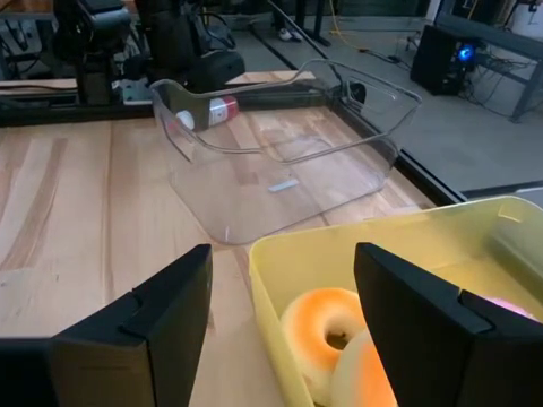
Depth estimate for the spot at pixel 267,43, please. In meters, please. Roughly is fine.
It's roughly 3.82 m from the lens.
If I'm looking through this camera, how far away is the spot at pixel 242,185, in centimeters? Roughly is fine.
Around 32 cm.
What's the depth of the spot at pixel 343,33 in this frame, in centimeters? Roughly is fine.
The depth is 445 cm.
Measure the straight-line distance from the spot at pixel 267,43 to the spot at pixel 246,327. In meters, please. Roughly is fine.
Just about 3.96 m.
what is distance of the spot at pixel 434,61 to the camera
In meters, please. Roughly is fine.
The camera is 3.08 m from the spot at pixel 434,61.
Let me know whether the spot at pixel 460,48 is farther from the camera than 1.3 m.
yes
